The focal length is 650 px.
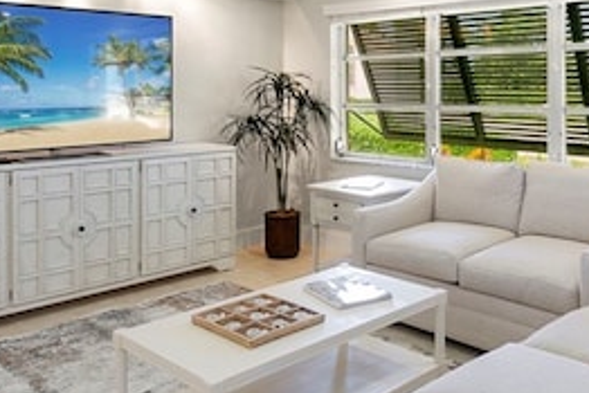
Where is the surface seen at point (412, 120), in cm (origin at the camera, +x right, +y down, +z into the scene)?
(97, -64, 517)

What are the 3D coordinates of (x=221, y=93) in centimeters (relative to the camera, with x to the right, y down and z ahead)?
(-61, -90, 549)

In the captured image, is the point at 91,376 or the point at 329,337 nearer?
the point at 329,337

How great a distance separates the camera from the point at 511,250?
3519 millimetres

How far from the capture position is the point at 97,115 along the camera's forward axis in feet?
15.1

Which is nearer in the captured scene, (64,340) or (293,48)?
(64,340)

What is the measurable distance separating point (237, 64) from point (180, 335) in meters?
3.48

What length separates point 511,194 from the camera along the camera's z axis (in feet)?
13.0

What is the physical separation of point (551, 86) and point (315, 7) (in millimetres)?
2272

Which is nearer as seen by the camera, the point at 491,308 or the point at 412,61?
the point at 491,308

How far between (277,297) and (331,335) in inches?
15.9

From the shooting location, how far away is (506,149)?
460cm

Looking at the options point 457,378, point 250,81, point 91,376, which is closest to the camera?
point 457,378

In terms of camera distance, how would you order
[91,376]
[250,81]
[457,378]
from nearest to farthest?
[457,378], [91,376], [250,81]

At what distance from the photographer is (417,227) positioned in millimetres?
4121

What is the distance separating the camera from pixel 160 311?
4.25 metres

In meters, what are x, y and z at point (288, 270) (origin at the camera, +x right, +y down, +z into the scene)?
(-0.03, 0.53, 5.07)

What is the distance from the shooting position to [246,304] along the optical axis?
2.72m

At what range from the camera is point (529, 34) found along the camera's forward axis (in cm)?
424

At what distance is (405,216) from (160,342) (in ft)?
6.93

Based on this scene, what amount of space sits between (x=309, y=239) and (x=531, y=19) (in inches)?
107

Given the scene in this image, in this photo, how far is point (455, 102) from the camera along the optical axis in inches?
191

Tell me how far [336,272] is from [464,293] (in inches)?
29.8
